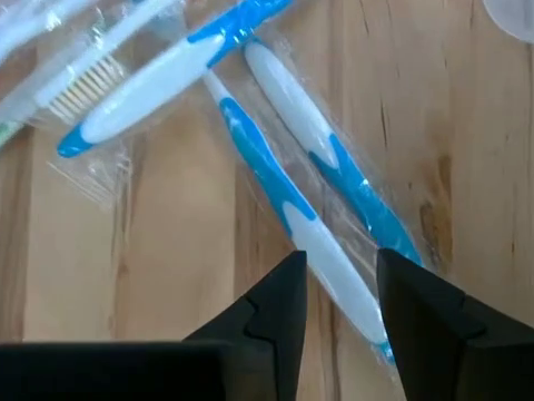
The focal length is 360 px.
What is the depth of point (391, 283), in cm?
8.8
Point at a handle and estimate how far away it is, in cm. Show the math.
Position in the image: (302, 116)
Edge pixels: (318, 167), (344, 148)
Size in the image = sqrt((344 - 318)**2 + (167 - 148)**2) = 32 px
Actual size ~ 1.2 cm
Depth = focal length * actual size / size in the image = 360 * 1.2 / 32 = 13.5 cm
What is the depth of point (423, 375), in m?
0.072
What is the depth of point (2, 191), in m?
0.149
